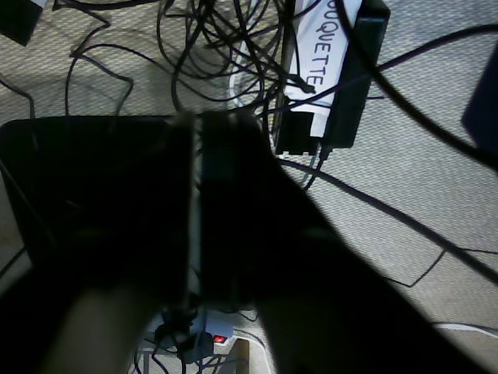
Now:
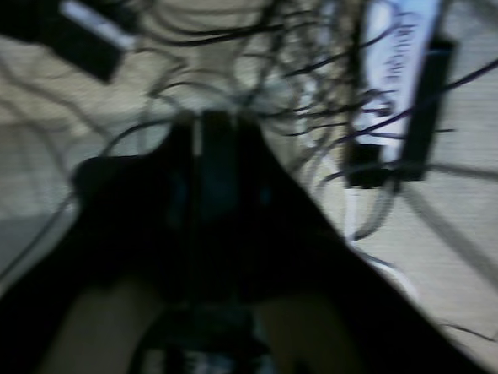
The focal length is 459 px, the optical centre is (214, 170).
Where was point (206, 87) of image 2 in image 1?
[132, 48]
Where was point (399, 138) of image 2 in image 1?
[331, 107]
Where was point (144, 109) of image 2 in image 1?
[67, 70]
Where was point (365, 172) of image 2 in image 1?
[296, 138]
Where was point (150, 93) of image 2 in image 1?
[72, 53]
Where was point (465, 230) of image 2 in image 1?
[390, 190]
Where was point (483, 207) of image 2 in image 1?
[407, 168]
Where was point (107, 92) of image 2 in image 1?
[25, 51]
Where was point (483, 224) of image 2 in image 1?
[406, 184]
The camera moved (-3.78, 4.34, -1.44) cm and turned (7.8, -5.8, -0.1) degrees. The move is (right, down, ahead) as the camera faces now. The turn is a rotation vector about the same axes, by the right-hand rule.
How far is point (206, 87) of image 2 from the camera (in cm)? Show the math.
In image 1: (132, 48)
Lens distortion: small
Without the rotation = (132, 48) rotated by (-7.8, 5.8, 0.1) degrees = (181, 114)
Shift in y = 114 − 87 = 27 px
Pixels from centre = 114 − 170 = -56 px
Depth = (focal length × move down − pixels from centre × move ahead) ÷ shift = (459 × 4.34 − (-56) × (-1.44)) ÷ 27 = (1992.06 − 80.64) ÷ 27 = 1911.42 ÷ 27 = 70.8 cm
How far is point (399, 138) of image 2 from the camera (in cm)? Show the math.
In image 1: (331, 107)
Lens distortion: small
Without the rotation = (331, 107) rotated by (-7.8, 5.8, 0.1) degrees = (381, 169)
Shift in y = 169 − 138 = 31 px
Pixels from centre = 169 − 170 = -1 px
Depth = (focal length × move down − pixels from centre × move ahead) ÷ shift = (459 × 4.34 − (-1) × (-1.44)) ÷ 31 = (1992.06 − 1.44) ÷ 31 = 1990.62 ÷ 31 = 64.2 cm
